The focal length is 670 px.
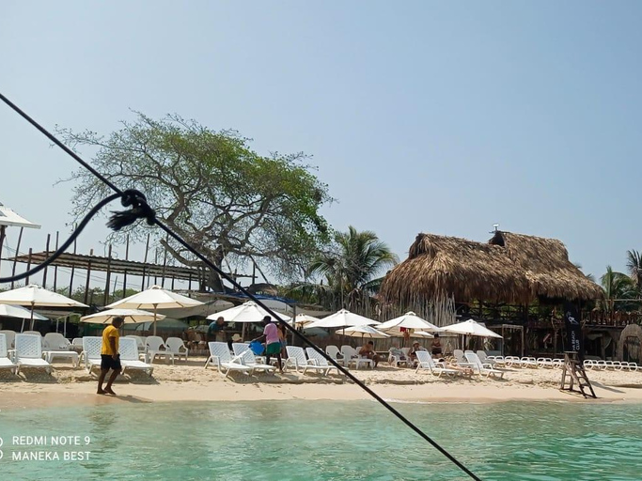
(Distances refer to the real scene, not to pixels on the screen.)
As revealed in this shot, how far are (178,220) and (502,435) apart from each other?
18.1 metres

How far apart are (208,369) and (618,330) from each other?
771 inches

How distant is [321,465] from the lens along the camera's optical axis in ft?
24.6

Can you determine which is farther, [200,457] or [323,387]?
[323,387]

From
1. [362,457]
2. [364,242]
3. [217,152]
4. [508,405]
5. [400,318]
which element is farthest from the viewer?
[364,242]

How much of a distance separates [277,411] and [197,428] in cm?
209

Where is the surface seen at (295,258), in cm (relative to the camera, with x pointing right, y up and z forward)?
(-104, -75, 2729)

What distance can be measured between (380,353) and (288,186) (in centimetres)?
810

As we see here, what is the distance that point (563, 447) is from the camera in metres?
9.25

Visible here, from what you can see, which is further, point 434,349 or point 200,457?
point 434,349

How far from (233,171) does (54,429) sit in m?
18.1

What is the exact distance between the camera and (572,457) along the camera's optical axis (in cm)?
871

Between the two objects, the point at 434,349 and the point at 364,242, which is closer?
the point at 434,349

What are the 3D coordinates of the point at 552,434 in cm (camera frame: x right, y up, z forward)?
(351, -295, 1017)

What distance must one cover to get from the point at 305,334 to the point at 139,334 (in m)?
5.88

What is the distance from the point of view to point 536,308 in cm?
3262

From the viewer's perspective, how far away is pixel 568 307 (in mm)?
14785

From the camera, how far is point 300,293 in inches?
1315

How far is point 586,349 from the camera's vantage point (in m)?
29.3

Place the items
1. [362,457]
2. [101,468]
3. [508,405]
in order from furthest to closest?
[508,405] → [362,457] → [101,468]

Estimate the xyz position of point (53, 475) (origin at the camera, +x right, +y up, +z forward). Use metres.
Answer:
(-2.60, -2.29, 6.49)

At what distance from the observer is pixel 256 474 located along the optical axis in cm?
698

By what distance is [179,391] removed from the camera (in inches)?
469
